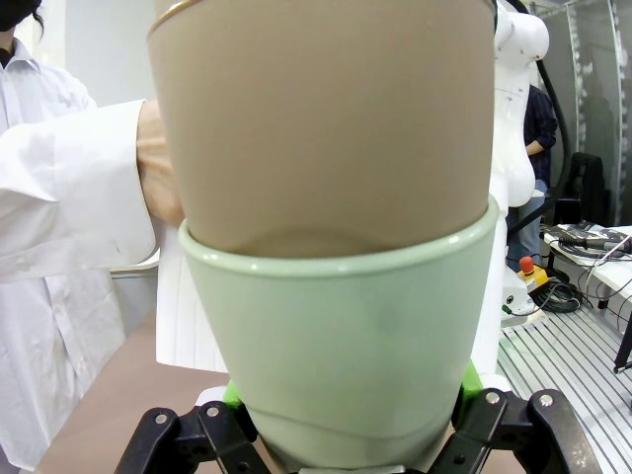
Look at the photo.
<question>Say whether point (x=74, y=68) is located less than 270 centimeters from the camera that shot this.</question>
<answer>yes</answer>
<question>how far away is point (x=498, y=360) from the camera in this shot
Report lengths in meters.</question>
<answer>about 0.656 meters</answer>
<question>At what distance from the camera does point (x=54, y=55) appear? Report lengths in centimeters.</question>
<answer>about 133.9 centimeters</answer>
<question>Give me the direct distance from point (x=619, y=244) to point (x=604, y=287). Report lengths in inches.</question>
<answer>about 6.7 inches</answer>
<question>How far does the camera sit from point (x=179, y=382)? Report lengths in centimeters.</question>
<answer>about 48.9 centimeters</answer>
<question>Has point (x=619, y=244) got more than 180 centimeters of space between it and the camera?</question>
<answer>no</answer>
